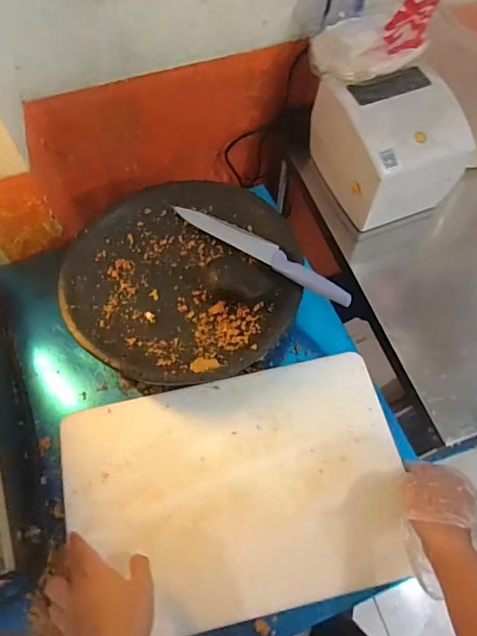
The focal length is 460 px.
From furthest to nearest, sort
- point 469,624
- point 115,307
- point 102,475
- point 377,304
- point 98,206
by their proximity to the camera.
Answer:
point 377,304
point 98,206
point 115,307
point 102,475
point 469,624

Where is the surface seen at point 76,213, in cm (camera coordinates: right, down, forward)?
(-32.3, -20.7, 92.7)

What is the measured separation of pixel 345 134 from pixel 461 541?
585 millimetres

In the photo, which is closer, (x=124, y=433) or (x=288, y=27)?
(x=124, y=433)

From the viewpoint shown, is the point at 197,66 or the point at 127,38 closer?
the point at 127,38

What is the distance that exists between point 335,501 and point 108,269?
473 mm

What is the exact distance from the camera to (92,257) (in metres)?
0.728

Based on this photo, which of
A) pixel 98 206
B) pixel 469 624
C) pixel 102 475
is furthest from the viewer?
pixel 98 206

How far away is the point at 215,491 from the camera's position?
617mm

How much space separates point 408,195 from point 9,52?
2.109 feet

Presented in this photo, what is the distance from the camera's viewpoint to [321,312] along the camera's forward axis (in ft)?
2.481

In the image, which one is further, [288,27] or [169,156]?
[169,156]

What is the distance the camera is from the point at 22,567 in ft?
1.833

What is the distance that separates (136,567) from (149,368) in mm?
242

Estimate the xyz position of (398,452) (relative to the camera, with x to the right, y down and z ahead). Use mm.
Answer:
(220, 187, 641)

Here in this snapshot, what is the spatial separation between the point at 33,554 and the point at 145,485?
0.509 feet

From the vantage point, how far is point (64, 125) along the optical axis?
79.2 centimetres

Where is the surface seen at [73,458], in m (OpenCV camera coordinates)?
(-0.229, 0.196, 0.641)

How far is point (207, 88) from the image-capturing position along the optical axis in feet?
2.776

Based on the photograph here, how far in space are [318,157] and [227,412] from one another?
1.631 ft

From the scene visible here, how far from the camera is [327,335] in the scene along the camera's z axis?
2.452 feet

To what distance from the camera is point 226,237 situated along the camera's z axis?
0.738m

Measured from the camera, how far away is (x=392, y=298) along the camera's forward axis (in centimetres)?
144.1
